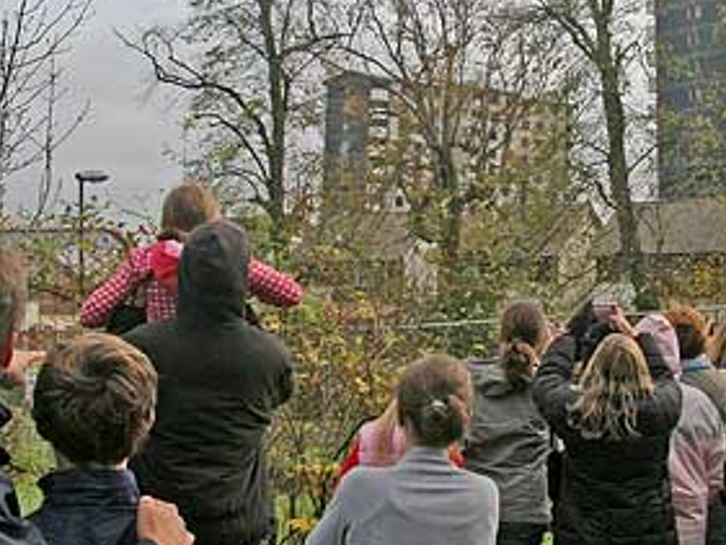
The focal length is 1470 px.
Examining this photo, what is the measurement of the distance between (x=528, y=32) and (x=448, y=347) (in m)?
23.4

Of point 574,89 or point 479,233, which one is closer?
point 479,233

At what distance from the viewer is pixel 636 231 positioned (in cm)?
3175

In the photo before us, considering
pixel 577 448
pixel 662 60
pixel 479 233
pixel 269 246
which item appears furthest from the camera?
pixel 662 60

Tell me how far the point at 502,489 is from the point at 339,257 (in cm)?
362

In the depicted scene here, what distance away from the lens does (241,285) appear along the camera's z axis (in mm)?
5043

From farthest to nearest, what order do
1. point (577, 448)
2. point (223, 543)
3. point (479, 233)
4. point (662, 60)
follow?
point (662, 60) > point (479, 233) > point (577, 448) > point (223, 543)

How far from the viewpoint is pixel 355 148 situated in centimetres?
3320

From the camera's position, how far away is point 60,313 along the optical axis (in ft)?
30.5

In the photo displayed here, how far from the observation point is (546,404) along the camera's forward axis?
238 inches

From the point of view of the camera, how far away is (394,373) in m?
9.05

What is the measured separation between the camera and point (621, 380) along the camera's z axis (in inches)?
228

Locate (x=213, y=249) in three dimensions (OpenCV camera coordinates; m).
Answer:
(-0.51, -0.08, 4.96)

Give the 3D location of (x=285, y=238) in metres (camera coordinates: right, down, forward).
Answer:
(-0.54, -0.24, 10.25)

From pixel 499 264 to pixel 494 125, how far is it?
613 inches

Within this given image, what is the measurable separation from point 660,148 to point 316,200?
20140 millimetres

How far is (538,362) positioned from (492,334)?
514 centimetres

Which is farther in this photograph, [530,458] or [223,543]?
[530,458]

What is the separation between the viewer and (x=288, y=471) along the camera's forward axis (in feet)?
27.6

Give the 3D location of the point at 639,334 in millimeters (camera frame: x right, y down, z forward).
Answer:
(1202, 268, 6400)

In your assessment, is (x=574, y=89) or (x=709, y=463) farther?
(x=574, y=89)

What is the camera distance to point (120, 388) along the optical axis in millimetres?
3432

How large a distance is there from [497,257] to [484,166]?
1163 centimetres
